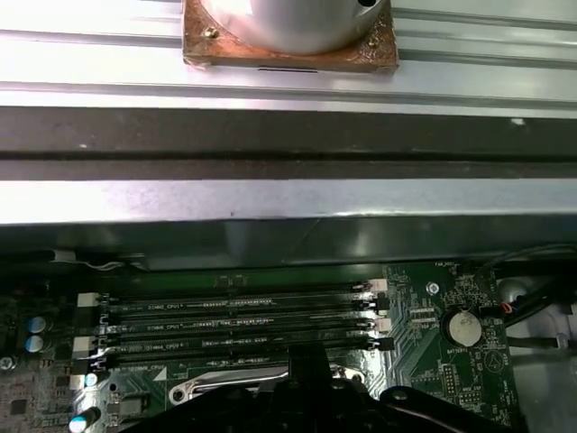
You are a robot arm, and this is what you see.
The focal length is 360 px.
Prompt: Which is farther out, the spot at pixel <193, 315> or the spot at pixel <245, 157>?
Response: the spot at pixel <193, 315>

Prompt: How far from the camera would you say the spot at pixel <260, 350> is?
Response: ~19.0 centimeters

Prompt: Tell me: the spot at pixel <236, 325> or the spot at pixel <535, 373>, which is nearer the camera?
Response: the spot at pixel <236, 325>

Prompt: Range to the spot at pixel <391, 93>?
Response: ~26.6 centimeters

Prompt: Please tell me the depth of the spot at pixel <432, 365> as seen from the camera.
Response: ~20.2 centimeters

Prompt: How far is it from the spot at pixel <260, 350> over to the spot at pixel <236, 325>?
Response: ~1.8 centimeters

